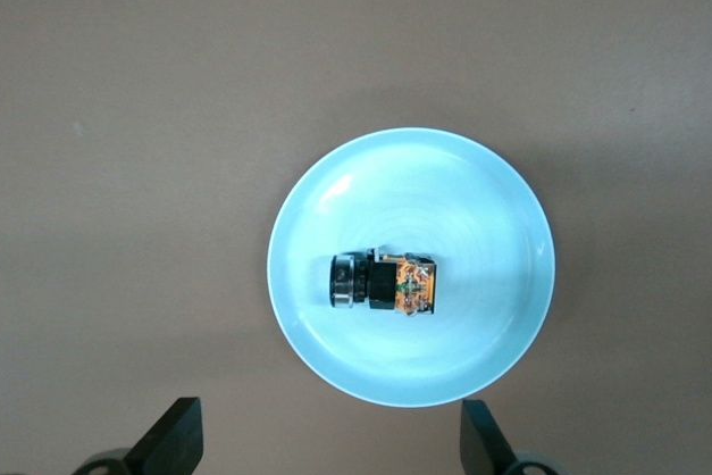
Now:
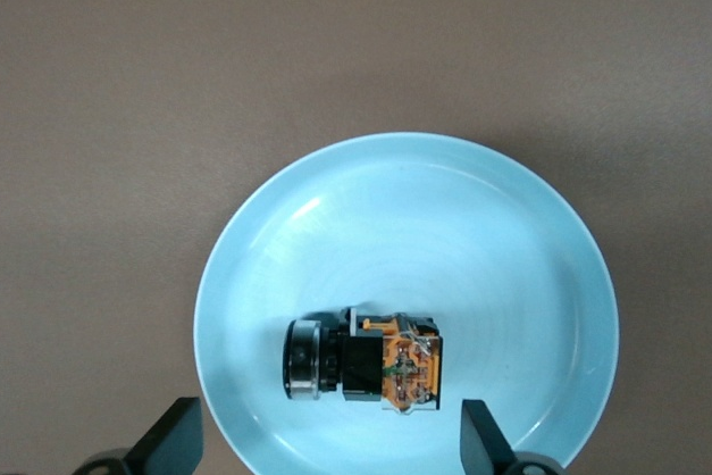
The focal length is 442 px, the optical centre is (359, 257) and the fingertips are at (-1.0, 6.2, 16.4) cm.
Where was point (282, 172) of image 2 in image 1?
[329, 154]
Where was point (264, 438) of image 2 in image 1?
[313, 336]
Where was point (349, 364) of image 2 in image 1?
[373, 281]
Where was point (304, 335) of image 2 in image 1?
[343, 264]
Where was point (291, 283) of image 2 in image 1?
[333, 230]
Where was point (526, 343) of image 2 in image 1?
[495, 276]
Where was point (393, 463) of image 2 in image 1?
[402, 355]
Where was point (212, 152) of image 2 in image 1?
[280, 140]
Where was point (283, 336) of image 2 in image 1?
[326, 268]
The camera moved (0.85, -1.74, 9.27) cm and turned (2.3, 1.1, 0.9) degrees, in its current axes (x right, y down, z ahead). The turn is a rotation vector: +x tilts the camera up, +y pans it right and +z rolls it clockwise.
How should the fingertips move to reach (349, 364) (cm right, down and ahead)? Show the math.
Match in image 1: (373, 281)
Lens distortion: small
Without the rotation = (373, 281) rotated by (-2.3, -1.1, -0.9) degrees = (365, 299)
Parallax in y = 299 - 364 = -65 px
Pixels from centre = 299 - 257 = 42 px
Depth = (focal length * move down - pixels from centre * move ahead) / parallax = (442 * (-1.74) - 42 * 9.27) / (-65) = (-769.08 - 389.34) / (-65) = -1158.42 / (-65) = 17.8 cm
Right of the camera = (x - centre x) * depth / focal length = (349 - 359) * 17.8 / 442 = -0.4 cm
Down from the camera = (y - centre y) * depth / focal length = (364 - 257) * 17.8 / 442 = 4.3 cm
Offset = (right, down, depth) - fingertips = (-0.4, 4.3, 17.8) - (-1.0, 6.2, 16.4) = (0.6, -1.9, 1.4) cm
Would closing now pinch that exact spot? no
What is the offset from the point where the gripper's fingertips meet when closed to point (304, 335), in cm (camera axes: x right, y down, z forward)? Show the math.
Match in image 1: (343, 264)
Lens distortion: small
Without the rotation = (343, 264) rotated by (-2.3, -1.1, -0.9) degrees = (335, 282)
Parallax in y = 282 - 335 = -53 px
Pixels from centre = 282 - 257 = 25 px
Depth = (focal length * move down - pixels from centre * move ahead) / parallax = (442 * (-1.74) - 25 * 9.27) / (-53) = (-769.08 - 231.75) / (-53) = -1000.83 / (-53) = 18.9 cm
Right of the camera = (x - centre x) * depth / focal length = (304 - 359) * 18.9 / 442 = -2.4 cm
Down from the camera = (y - centre y) * depth / focal length = (335 - 257) * 18.9 / 442 = 3.3 cm
Offset = (right, down, depth) - fingertips = (-2.4, 3.3, 18.9) - (-1.0, 6.2, 16.4) = (-1.4, -2.9, 2.5) cm
Would closing now pinch that exact spot? no
